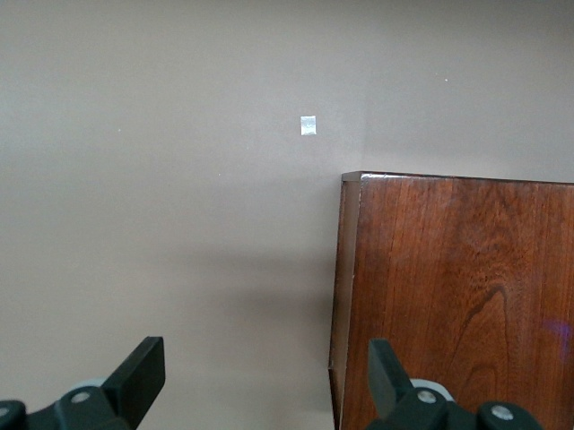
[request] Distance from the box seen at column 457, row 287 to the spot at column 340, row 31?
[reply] 41.8cm
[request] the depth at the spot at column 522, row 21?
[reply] 53.2cm
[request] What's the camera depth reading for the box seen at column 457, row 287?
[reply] 37.0cm
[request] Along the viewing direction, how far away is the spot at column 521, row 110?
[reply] 54.6cm
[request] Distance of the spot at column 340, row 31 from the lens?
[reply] 54.2cm
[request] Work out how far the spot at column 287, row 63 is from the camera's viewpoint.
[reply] 55.0cm
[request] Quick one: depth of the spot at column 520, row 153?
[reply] 55.3cm
